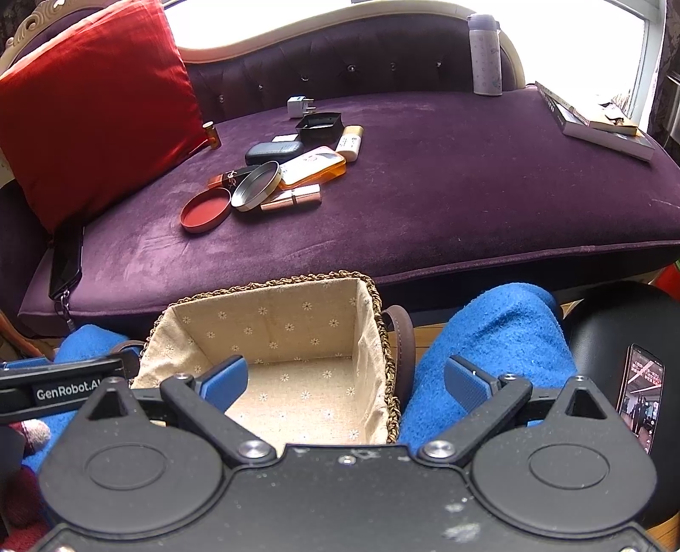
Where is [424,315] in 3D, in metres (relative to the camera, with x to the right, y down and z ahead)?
(0.080, 0.037, 0.328)

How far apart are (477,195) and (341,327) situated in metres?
0.21

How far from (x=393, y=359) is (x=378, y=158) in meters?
0.28

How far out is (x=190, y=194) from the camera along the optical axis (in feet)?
1.39

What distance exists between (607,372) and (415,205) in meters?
0.32

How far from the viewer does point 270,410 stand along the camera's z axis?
301 mm

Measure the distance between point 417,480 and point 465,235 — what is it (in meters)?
0.29

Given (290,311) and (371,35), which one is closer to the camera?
(290,311)

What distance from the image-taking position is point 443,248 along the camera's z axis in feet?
1.01

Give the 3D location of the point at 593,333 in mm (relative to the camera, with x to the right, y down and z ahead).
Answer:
(320, 69, 322)

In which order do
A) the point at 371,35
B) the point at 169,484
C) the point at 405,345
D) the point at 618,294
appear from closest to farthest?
1. the point at 169,484
2. the point at 405,345
3. the point at 618,294
4. the point at 371,35

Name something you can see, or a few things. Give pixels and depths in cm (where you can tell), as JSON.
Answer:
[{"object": "orange flat case", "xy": [315, 166], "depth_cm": 37.5}, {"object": "rose-gold lipstick", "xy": [293, 198], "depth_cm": 35.0}, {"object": "pale bottle", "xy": [485, 53], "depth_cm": 48.1}, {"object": "pink round tin", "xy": [206, 209], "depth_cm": 38.8}, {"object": "silver tin lid", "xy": [256, 186], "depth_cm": 37.3}, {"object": "black phone", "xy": [66, 259]}]

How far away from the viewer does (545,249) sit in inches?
11.83

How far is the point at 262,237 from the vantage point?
34.3cm

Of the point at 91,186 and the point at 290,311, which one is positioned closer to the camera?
the point at 290,311

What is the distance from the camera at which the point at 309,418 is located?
29.1cm

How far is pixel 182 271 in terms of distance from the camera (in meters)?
0.33

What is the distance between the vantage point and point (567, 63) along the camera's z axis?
1.781 feet
